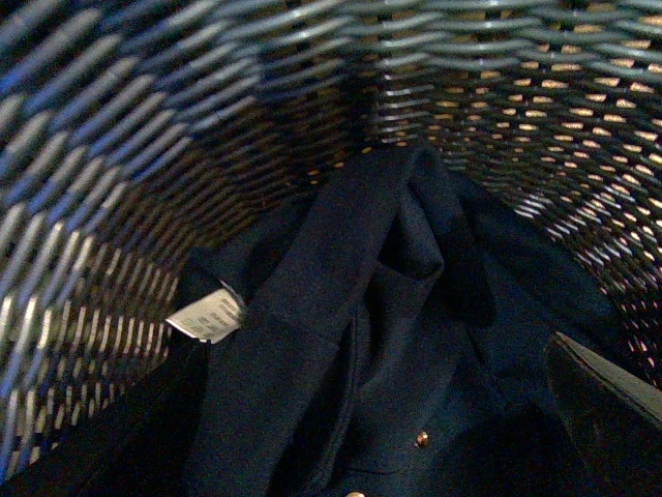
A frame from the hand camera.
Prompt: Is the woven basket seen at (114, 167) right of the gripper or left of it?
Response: left

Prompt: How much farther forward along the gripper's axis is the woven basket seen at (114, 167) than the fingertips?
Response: approx. 0.069m

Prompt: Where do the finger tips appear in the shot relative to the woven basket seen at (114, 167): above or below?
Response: below

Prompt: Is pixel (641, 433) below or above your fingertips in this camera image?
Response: below

